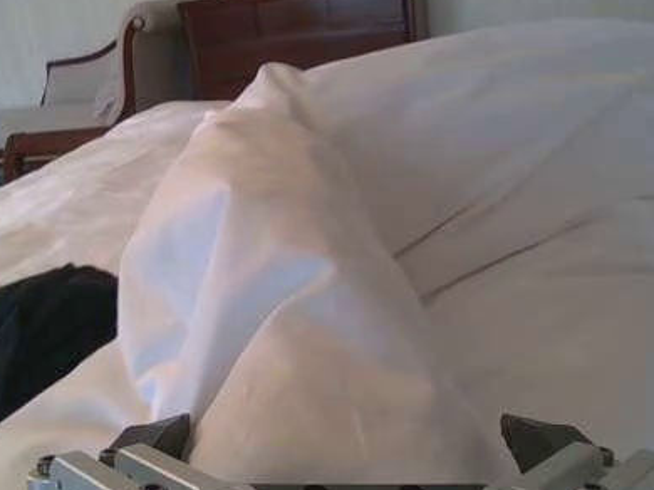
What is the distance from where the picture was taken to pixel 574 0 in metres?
3.28

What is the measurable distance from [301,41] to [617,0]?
5.079 feet

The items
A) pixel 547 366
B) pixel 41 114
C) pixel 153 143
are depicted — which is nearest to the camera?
pixel 547 366

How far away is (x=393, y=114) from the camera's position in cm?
47.8

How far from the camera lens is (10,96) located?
14.113 ft

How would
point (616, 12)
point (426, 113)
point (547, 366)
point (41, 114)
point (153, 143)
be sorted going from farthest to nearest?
point (41, 114), point (616, 12), point (153, 143), point (426, 113), point (547, 366)

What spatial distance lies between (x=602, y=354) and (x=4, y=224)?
91.8cm

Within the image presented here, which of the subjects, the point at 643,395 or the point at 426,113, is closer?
the point at 643,395

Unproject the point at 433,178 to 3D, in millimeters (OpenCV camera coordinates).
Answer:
(78, -48, 481)

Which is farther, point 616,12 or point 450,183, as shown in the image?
point 616,12

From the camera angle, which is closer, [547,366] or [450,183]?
[547,366]

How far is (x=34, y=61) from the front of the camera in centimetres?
415.6

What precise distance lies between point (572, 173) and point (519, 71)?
3.55 inches

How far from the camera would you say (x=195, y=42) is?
132.14 inches

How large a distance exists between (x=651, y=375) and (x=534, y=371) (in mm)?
85

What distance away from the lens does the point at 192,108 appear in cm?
175.5

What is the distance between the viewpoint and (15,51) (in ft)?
13.66

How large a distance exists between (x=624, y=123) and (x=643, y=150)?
0.088 feet

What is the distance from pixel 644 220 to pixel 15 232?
0.84 m

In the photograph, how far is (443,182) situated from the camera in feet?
1.59

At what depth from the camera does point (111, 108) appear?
133.13 inches

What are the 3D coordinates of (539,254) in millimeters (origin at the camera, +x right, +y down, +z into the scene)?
(159, 7, 492)

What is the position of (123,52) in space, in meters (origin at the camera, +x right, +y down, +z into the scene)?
(-0.979, -0.925, 3.178)
